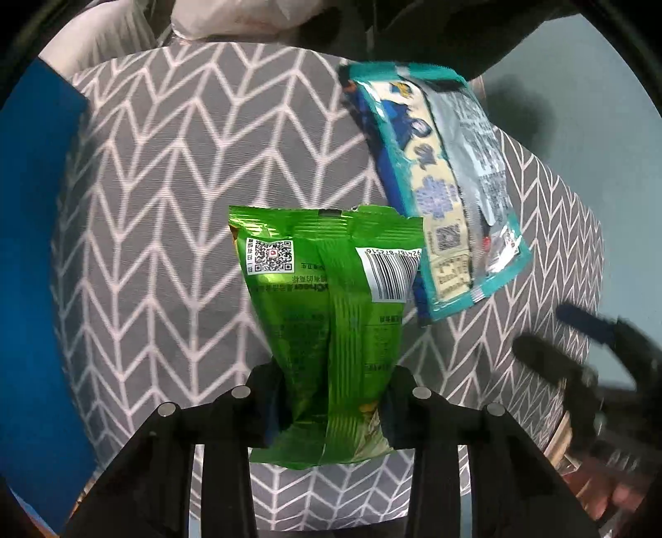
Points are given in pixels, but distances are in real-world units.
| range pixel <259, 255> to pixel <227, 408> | 46 millimetres |
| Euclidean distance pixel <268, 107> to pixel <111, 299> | 146 millimetres |
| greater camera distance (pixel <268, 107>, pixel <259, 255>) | pixel <268, 107> |
